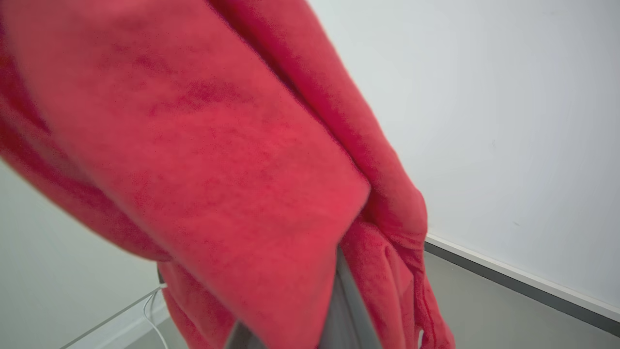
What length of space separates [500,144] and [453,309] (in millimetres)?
371

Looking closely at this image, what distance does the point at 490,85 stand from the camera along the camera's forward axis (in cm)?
41.2

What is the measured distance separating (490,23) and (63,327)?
3.421 ft

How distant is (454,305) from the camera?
52.3 centimetres

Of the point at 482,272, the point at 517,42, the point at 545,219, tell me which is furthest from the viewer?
the point at 482,272

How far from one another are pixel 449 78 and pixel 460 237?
0.388m

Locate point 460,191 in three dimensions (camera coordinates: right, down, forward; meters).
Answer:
(0.352, 0.038, 0.537)

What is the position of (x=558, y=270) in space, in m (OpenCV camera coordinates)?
(0.518, 0.197, 0.456)

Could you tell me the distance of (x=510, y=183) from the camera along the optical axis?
456mm

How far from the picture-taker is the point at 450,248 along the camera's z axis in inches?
24.12

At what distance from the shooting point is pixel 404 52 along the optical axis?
0.493 metres

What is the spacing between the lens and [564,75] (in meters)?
0.337

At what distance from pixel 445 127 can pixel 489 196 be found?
6.93 inches

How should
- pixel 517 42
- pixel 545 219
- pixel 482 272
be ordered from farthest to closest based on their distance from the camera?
pixel 482 272 → pixel 545 219 → pixel 517 42

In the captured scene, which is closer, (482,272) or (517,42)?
(517,42)

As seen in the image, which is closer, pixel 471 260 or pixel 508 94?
pixel 508 94

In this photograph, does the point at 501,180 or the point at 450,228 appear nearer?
the point at 501,180

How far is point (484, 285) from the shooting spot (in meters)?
0.551

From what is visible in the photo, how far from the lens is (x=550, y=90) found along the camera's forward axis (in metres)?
0.357

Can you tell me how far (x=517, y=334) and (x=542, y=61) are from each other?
0.515m

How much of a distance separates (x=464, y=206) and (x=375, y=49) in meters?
0.423

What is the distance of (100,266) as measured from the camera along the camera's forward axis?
52.4cm

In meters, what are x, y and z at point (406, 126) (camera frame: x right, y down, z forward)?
(0.236, -0.116, 0.565)
